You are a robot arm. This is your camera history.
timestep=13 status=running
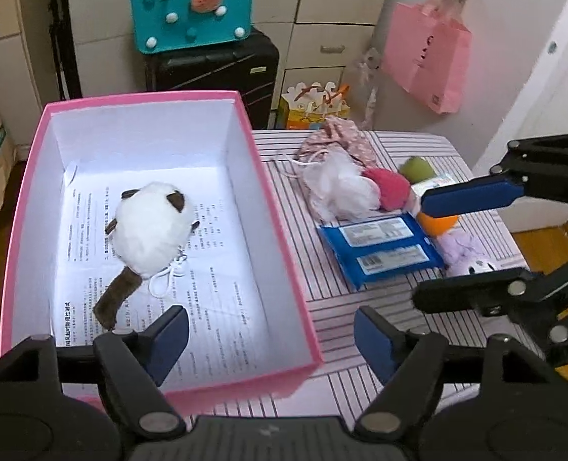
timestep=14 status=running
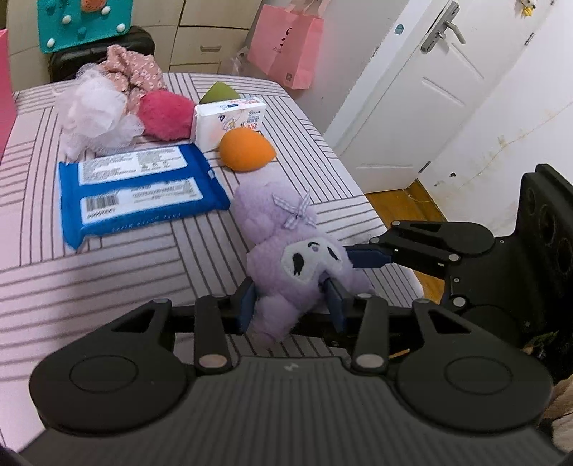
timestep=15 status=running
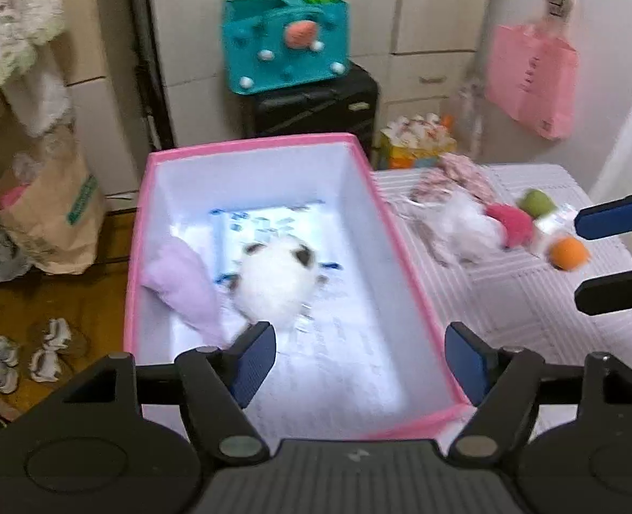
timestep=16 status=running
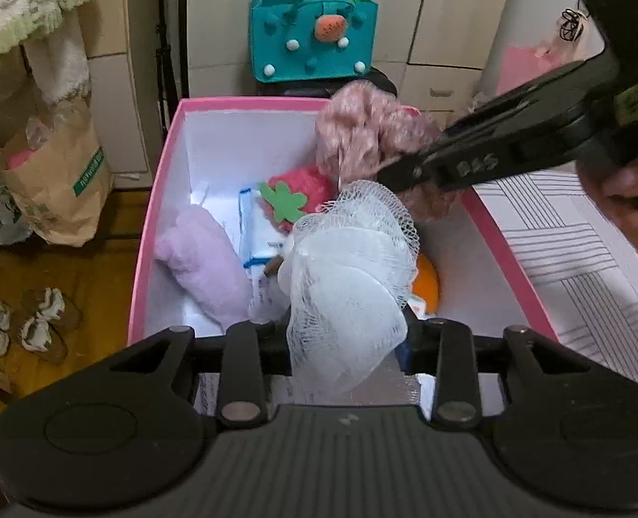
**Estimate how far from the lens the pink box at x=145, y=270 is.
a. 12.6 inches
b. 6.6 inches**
b.

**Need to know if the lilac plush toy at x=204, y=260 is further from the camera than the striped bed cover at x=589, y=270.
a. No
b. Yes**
a.

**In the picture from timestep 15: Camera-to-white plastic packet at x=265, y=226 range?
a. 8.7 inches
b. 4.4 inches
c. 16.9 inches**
c.

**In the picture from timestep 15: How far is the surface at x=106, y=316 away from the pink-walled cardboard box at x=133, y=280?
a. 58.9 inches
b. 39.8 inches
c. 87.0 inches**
b.

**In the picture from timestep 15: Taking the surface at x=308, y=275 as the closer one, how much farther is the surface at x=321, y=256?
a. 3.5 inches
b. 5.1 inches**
a.

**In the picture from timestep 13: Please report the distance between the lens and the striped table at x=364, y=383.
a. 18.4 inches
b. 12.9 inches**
b.

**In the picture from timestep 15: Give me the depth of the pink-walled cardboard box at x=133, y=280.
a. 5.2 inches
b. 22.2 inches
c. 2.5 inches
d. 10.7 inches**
d.

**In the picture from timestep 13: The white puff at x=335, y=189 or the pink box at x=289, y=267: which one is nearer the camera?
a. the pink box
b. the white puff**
a.

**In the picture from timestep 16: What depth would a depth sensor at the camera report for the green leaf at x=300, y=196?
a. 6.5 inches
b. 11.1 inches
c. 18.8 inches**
b.

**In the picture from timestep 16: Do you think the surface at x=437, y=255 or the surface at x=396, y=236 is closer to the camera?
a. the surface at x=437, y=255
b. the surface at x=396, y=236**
b.

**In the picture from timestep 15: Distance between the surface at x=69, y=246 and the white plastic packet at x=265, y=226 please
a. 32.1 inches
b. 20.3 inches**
a.

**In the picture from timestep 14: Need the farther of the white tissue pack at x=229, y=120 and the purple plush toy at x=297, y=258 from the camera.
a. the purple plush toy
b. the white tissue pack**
b.

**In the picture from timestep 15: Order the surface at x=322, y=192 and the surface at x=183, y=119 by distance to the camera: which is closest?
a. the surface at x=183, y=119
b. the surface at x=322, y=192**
b.

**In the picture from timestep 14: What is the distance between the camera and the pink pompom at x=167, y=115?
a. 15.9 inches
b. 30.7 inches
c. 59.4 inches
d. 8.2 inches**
d.

